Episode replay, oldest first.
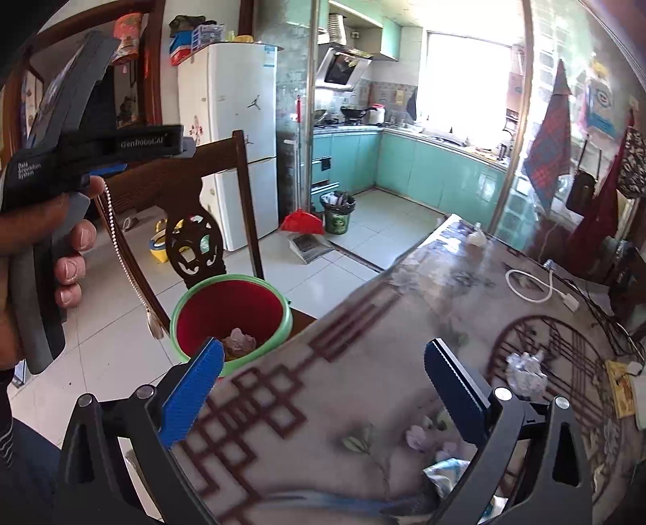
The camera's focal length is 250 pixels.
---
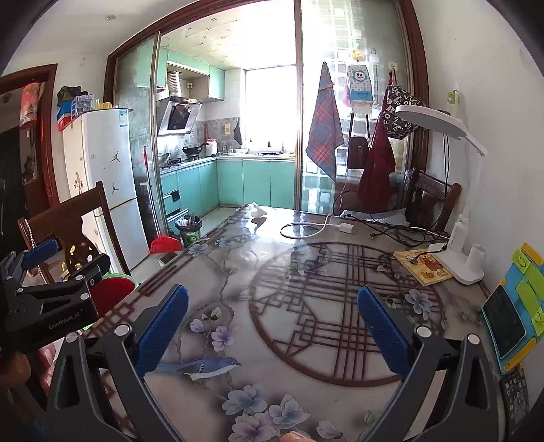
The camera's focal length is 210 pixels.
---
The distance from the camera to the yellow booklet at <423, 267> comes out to 45.2cm.
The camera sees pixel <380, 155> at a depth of 93.9cm.
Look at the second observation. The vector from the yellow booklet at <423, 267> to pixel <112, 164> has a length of 201.4cm.
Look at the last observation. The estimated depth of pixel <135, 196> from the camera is 160.9cm.
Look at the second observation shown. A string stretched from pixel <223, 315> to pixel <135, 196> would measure 178.3cm.
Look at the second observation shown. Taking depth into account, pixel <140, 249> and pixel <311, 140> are 179.3cm apart.
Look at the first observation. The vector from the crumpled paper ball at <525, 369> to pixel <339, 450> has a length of 26.5cm.
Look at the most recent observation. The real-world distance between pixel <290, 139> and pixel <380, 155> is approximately 226.7cm.
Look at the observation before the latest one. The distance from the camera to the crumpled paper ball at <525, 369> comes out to 23.6cm.
